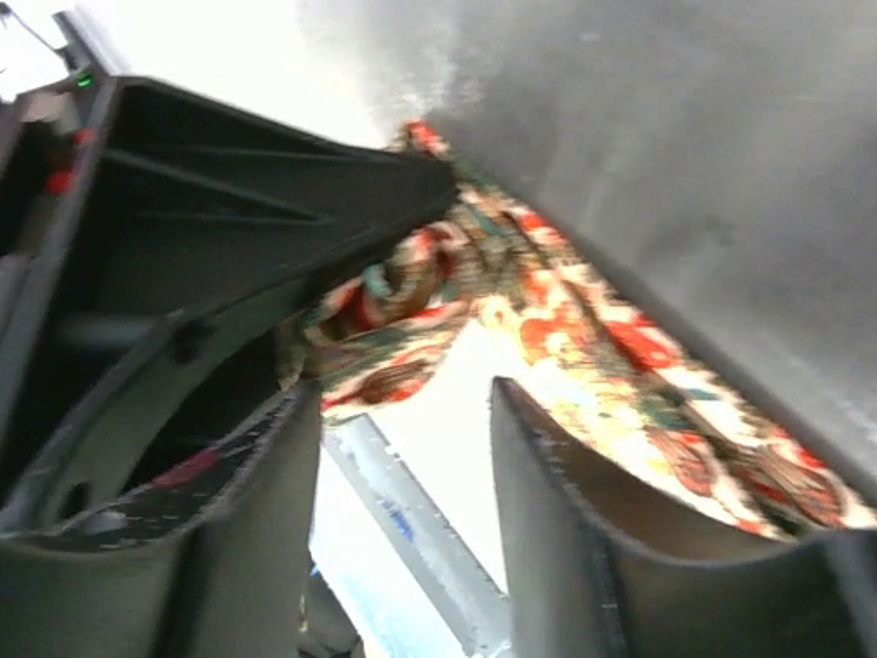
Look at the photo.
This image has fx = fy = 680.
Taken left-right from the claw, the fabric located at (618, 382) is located 46 mm right.
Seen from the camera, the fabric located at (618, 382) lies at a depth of 148 mm.
